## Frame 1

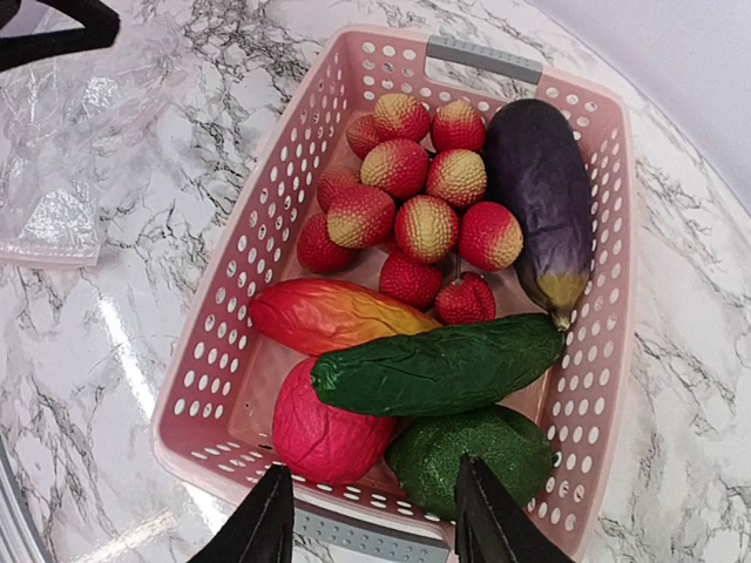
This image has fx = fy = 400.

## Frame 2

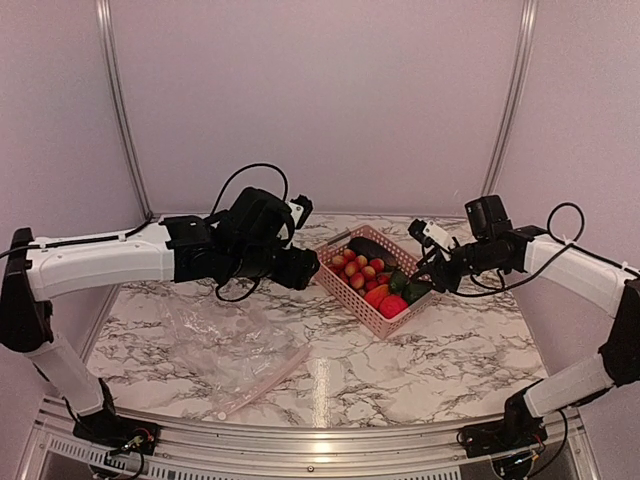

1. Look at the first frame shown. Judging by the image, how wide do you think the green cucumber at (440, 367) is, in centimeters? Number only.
3.8
